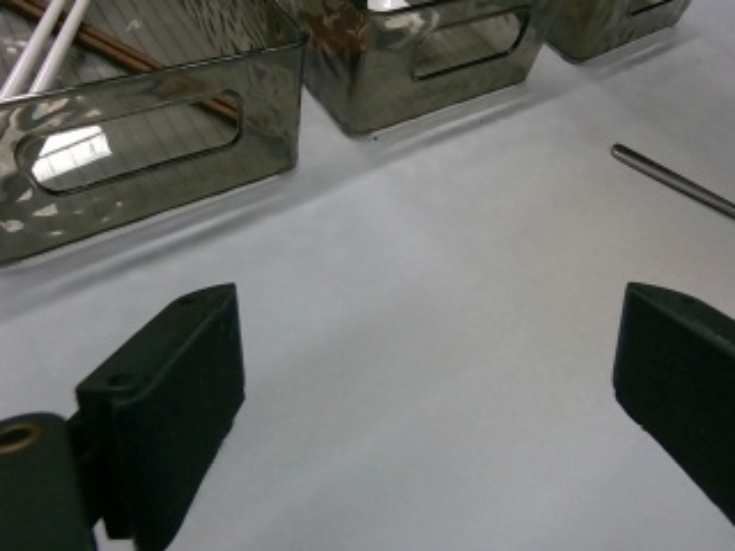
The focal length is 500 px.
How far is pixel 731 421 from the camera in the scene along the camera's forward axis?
0.227ft

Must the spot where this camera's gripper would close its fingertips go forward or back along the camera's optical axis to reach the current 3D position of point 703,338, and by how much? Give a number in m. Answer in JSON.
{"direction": "back", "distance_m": 0.039}

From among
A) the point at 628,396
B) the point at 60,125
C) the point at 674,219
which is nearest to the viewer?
the point at 628,396

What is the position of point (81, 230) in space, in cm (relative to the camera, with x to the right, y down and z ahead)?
(-12.6, -2.0, 22.4)

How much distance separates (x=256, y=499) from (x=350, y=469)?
36 mm

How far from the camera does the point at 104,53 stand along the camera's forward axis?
0.960ft

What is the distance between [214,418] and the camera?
8.7cm

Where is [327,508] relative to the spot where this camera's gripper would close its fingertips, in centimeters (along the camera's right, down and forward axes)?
(-2.9, 7.8, 7.1)

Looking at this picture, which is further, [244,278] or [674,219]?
[674,219]

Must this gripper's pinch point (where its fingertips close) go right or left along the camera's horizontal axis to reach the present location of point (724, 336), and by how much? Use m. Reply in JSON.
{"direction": "right", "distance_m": 0.039}

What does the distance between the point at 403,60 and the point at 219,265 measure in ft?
0.462

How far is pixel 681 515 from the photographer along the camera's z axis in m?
0.199

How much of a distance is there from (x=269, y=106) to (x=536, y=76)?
0.219 metres

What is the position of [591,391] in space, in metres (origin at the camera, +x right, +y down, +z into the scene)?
(0.103, 0.053, 0.224)

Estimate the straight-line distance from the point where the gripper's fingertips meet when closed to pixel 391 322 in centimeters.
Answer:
11.8

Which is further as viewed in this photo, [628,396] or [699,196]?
[699,196]

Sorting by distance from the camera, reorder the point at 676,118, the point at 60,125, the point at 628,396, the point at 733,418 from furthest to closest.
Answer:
the point at 676,118 > the point at 60,125 > the point at 628,396 > the point at 733,418

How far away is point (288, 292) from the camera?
0.758 feet

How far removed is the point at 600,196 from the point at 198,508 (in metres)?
0.266

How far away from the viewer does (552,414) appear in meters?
0.215

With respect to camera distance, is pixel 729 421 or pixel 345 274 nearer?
pixel 729 421

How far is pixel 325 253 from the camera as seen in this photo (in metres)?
0.245

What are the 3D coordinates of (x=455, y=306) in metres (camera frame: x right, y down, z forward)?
(0.043, 0.015, 0.239)

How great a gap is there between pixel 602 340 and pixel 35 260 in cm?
26.3

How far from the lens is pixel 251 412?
0.199 meters

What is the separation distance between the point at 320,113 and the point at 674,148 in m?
0.241

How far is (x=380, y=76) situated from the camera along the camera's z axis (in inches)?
10.27
